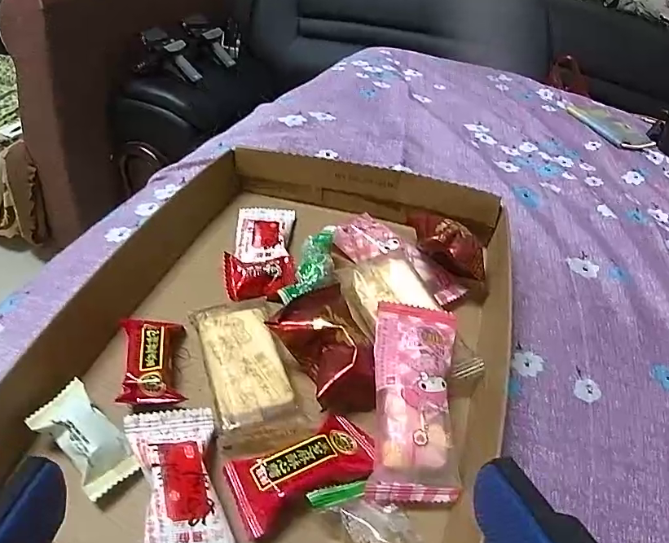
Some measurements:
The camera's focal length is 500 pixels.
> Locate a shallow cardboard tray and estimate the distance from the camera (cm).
[491, 388], 22.3 centimetres
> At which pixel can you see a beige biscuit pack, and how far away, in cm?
[244, 368], 23.4 centimetres
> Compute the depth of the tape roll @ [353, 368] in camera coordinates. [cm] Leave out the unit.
Not in this picture
